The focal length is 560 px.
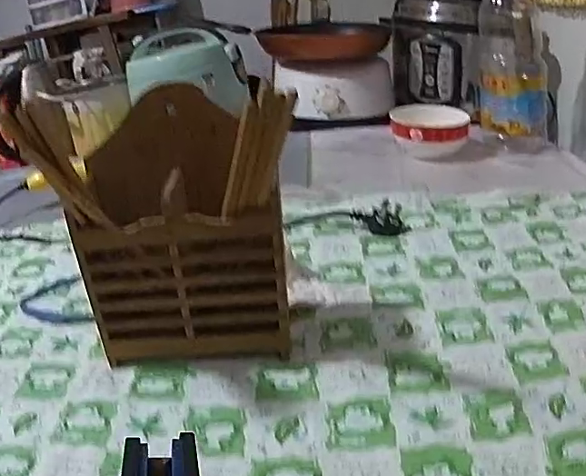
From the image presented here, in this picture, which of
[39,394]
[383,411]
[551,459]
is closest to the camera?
[551,459]

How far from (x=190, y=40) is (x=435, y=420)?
0.855 metres

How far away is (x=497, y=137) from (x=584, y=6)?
29.5 centimetres

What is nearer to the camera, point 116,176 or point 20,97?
point 116,176

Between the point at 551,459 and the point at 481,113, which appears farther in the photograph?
the point at 481,113

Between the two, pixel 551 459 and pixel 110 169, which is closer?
pixel 551 459

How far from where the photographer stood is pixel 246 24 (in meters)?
2.415

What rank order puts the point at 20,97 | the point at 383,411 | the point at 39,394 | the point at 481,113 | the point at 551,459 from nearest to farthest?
1. the point at 551,459
2. the point at 383,411
3. the point at 39,394
4. the point at 481,113
5. the point at 20,97

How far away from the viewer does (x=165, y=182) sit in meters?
0.406

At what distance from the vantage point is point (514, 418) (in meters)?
0.332

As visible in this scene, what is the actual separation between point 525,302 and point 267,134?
0.274 m

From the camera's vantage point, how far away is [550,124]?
0.988 m

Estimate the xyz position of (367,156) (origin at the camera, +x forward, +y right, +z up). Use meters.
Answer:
(0.817, 0.112, 0.120)

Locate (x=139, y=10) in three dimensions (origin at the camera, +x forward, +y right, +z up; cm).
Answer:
(198.7, -54.6, 89.7)

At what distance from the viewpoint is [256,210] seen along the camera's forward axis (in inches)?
14.26

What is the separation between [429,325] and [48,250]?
430 millimetres

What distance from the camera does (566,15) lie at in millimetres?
869

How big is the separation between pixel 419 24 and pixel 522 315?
0.672 m

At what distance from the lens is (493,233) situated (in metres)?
0.562

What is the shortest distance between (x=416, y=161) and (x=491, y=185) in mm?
133

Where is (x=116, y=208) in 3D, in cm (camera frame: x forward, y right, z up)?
(40.7, -13.2, 2.4)

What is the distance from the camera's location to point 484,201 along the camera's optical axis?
631 millimetres

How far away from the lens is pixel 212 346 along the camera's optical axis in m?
0.405
